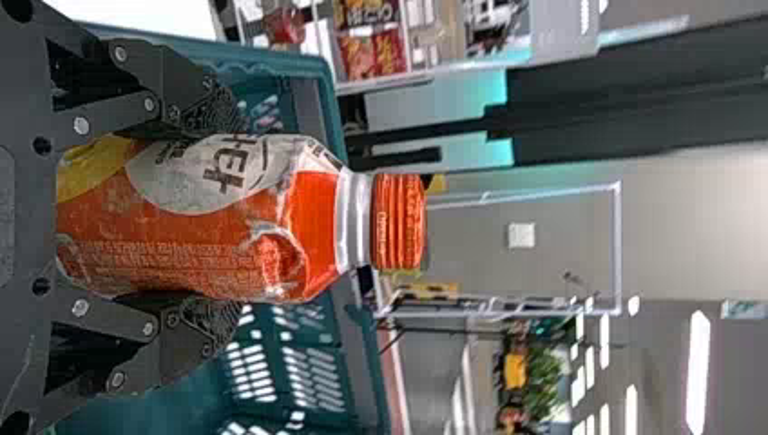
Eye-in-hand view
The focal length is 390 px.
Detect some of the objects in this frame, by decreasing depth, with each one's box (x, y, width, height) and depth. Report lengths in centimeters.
1. green potted plant: [523, 348, 39, 74], 711.2 cm
2. red snack package: [339, 29, 69, 53], 135.6 cm
3. teal plastic basket: [72, 24, 317, 411], 48.0 cm

